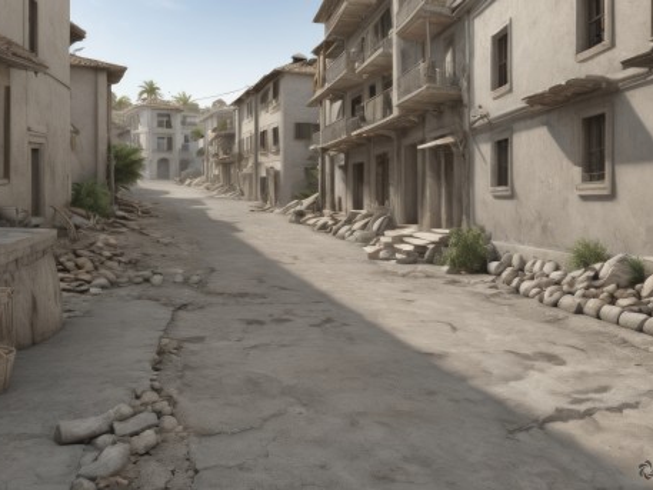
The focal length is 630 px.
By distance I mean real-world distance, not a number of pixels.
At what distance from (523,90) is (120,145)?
20025 mm

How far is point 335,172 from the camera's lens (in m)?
29.9

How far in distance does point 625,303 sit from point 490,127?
7.37m

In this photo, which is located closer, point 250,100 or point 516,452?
point 516,452

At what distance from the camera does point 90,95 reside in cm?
2463

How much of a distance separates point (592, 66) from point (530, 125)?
7.92 ft

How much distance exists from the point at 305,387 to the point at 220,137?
49.2 meters

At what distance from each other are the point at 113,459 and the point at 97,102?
23.1 metres

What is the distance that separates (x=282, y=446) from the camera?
14.4 feet

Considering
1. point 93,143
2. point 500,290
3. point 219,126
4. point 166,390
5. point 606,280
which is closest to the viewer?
point 166,390

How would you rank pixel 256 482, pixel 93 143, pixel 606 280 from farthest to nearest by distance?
pixel 93 143, pixel 606 280, pixel 256 482

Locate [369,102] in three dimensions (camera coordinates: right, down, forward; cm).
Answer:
(160, -530, 2338)

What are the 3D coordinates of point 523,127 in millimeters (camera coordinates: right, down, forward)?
(4310, -2560, 13691)

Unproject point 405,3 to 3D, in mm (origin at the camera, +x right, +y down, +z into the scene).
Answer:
(2421, -7430, 19358)

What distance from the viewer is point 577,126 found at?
1164 centimetres

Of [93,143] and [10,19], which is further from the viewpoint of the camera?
[93,143]

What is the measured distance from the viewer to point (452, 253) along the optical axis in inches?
570

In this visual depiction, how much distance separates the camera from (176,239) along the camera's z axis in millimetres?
19103

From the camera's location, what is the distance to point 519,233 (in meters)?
13.9

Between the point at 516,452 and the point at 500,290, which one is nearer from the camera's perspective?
the point at 516,452

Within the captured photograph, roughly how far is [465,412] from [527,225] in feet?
29.9

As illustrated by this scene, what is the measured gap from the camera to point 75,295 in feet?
35.1

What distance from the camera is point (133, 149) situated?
2747 cm
